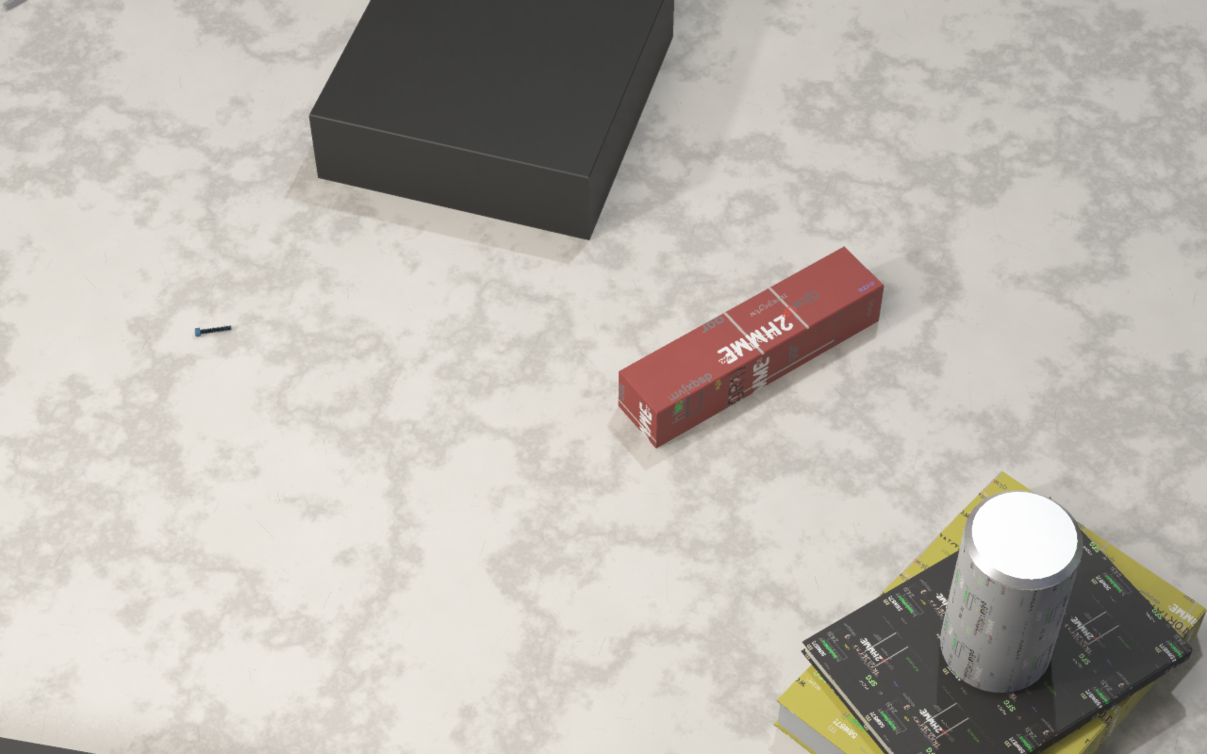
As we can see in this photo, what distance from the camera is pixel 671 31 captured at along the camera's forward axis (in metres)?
1.724

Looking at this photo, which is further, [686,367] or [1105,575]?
[686,367]

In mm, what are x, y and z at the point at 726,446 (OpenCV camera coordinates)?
(81, 46, 1499)

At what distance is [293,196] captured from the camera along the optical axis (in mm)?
1635

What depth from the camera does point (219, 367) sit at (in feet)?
5.052

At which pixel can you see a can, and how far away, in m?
(1010, 590), 1.246 m

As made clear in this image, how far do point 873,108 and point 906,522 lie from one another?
371 millimetres

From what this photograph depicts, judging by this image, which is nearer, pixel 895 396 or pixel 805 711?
pixel 805 711

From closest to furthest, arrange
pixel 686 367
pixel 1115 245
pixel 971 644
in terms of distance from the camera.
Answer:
pixel 971 644 < pixel 686 367 < pixel 1115 245

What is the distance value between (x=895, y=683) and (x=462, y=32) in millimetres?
594

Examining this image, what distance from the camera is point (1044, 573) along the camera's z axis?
124.4cm

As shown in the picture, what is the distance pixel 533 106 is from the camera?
5.244 feet

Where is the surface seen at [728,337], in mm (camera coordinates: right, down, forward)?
(83, -26, 1504)

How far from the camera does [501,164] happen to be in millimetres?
1573

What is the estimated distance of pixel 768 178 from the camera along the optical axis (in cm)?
164.6

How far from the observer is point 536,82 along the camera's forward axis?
63.50 inches

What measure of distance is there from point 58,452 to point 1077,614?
66.4cm

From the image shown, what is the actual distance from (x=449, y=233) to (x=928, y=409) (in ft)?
1.191
